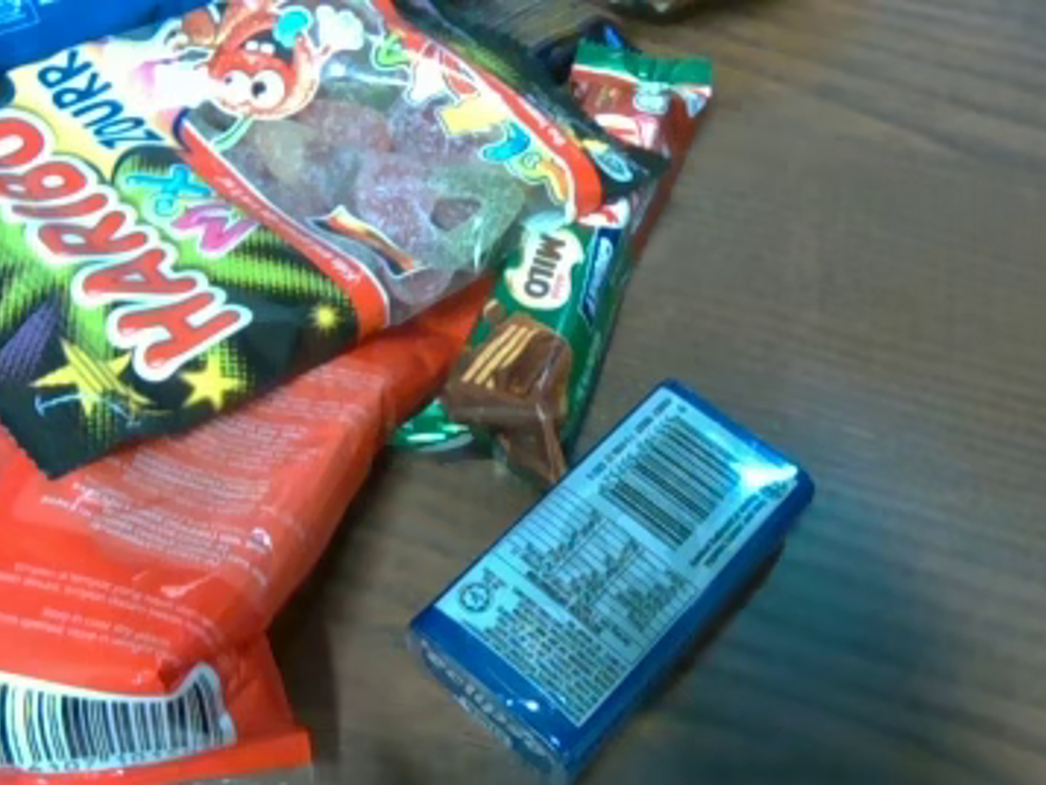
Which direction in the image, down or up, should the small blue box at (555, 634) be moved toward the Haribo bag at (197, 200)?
Up.

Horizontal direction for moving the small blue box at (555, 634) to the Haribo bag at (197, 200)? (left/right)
Left.

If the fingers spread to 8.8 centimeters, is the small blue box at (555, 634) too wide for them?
No.

